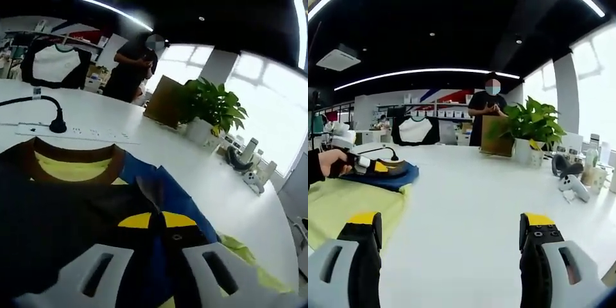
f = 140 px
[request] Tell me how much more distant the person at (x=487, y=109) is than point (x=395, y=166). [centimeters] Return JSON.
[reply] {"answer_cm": 106.6}
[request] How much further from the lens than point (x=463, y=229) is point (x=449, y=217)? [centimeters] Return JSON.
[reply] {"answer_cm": 3.1}
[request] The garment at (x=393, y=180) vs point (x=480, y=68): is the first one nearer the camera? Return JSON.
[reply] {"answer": true}
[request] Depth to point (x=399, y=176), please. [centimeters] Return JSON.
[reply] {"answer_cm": 36.9}
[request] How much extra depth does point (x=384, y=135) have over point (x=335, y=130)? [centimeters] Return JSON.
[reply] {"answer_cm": 327.7}
